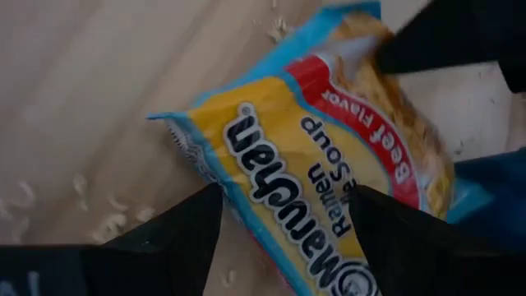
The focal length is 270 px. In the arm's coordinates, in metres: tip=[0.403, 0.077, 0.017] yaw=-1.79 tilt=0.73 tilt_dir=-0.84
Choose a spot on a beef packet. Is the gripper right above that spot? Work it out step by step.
Beef packet: pixel (329, 157)
Spot straight below the gripper: (289, 197)
Offset right in the picture ≈ 0.006 m
Offset up in the picture ≈ 0.014 m
Picture right, in the arm's axes = (cos(yaw), sin(yaw)) = (cos(-1.79), sin(-1.79)) = (-0.217, -0.976)
Picture up, in the arm's axes = (-sin(yaw), cos(yaw)) = (0.976, -0.217)
Move = offset right · picture right + offset up · picture up = 0.006 · (-0.217, -0.976) + 0.014 · (0.976, -0.217) = (0.012, -0.009) m
Target = tip + move = (0.403, 0.077) + (0.012, -0.009) = (0.415, 0.068) m
Length of the move = √(0.012² + (-0.009)²) = 0.015 m
Lined up (within 0.02 m)? 0.015 < 0.02, so yes
